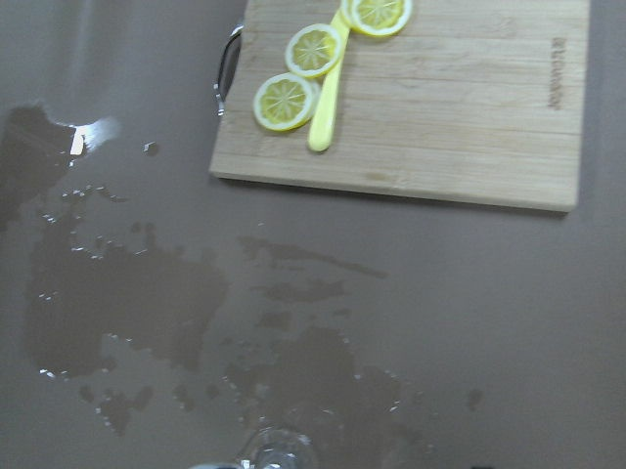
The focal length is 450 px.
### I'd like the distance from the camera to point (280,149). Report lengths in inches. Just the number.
17.0

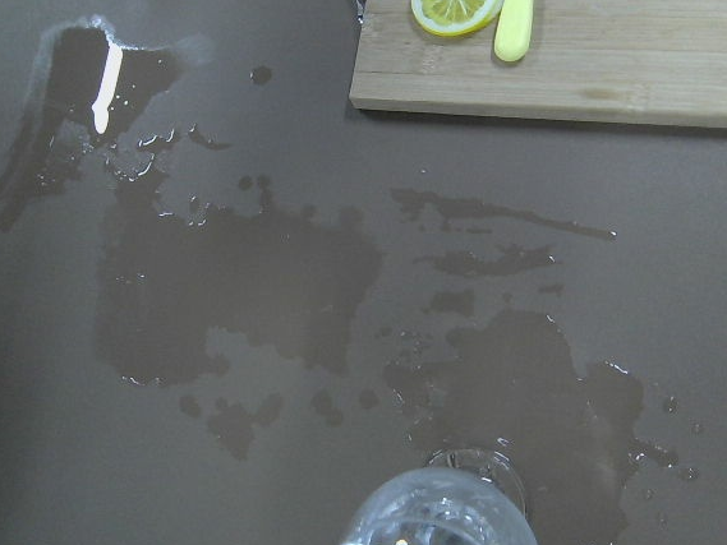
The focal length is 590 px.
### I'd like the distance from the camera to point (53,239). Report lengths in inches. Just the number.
18.6

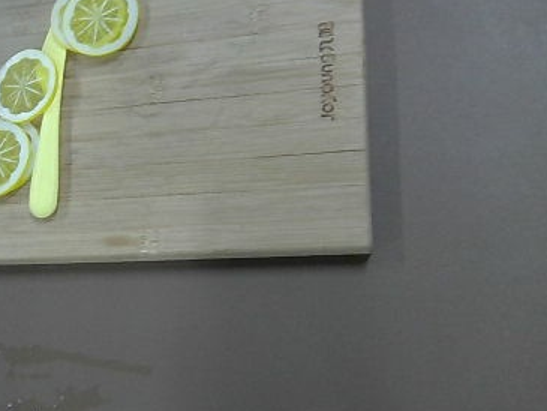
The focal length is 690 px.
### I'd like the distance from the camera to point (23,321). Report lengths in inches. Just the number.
18.9

